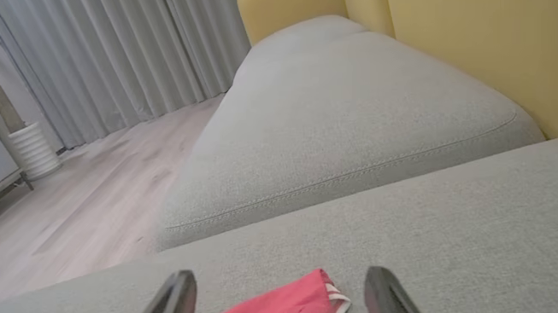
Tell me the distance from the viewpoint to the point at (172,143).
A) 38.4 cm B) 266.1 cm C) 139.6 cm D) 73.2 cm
B
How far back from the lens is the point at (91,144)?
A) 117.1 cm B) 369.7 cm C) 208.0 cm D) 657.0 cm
B
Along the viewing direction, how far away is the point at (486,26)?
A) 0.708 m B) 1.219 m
A
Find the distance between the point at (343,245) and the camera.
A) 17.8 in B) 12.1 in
B
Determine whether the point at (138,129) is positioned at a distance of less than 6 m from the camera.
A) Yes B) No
A
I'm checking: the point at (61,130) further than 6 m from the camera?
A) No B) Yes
A
